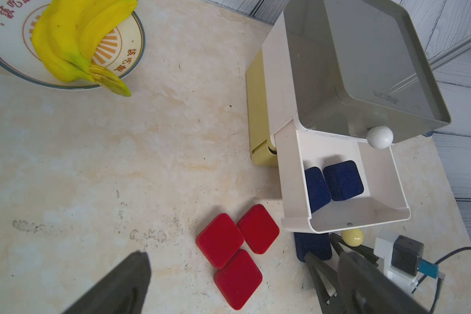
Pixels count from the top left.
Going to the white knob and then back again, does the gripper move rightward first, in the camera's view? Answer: yes
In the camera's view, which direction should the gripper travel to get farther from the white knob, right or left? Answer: left
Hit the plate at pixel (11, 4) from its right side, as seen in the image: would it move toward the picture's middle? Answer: no
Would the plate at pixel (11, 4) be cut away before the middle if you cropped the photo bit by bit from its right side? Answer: no
